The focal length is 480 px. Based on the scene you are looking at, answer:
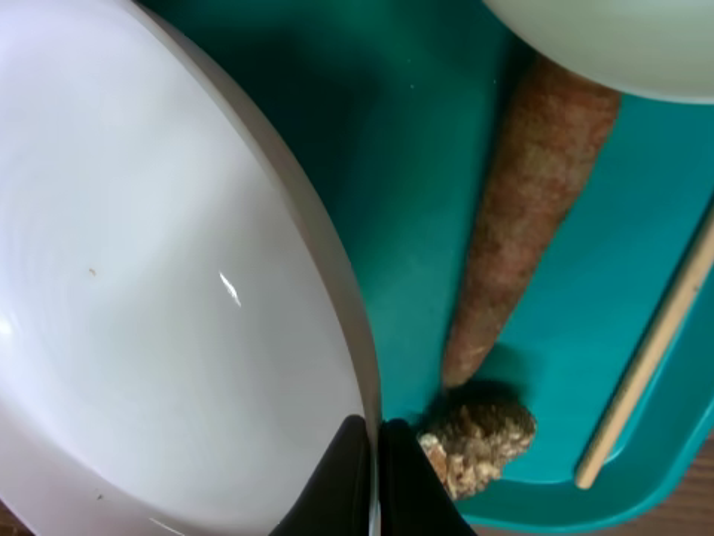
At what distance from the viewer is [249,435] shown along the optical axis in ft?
0.411

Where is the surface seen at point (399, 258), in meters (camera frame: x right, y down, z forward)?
(0.015, -0.003, 0.166)

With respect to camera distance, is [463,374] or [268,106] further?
[463,374]

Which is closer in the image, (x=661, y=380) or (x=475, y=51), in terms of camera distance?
(x=475, y=51)

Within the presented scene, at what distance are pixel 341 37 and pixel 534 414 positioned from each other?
6.13 inches

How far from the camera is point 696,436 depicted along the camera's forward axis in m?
0.163

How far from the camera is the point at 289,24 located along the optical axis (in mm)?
135

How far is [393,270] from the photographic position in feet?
0.553

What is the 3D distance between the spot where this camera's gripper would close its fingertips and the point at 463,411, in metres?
0.086

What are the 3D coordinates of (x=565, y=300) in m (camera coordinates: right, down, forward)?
(0.072, 0.011, 0.164)

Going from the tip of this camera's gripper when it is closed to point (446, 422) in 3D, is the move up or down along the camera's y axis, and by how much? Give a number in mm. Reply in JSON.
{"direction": "down", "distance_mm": 22}

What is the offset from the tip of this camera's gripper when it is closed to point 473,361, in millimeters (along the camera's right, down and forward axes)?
(37, -2, 71)

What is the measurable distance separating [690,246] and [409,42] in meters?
0.107

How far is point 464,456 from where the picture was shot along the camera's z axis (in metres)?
0.173

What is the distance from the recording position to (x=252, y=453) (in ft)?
0.415

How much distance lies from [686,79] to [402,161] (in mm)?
77

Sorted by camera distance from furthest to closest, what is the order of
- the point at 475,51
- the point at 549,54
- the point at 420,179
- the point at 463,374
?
the point at 463,374
the point at 420,179
the point at 475,51
the point at 549,54

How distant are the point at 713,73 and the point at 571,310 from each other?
93 mm

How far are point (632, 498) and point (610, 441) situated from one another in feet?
0.079

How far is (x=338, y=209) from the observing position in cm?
16.1

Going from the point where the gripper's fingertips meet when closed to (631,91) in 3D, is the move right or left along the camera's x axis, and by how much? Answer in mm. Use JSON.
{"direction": "right", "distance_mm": 47}

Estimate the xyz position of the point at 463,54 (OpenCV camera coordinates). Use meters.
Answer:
(0.029, -0.058, 0.131)

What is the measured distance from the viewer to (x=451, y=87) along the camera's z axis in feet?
0.444

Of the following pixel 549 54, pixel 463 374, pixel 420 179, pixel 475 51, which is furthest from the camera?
pixel 463 374

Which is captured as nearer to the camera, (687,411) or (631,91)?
(631,91)

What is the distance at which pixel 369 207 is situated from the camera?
15.8 cm

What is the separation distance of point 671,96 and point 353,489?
87 mm
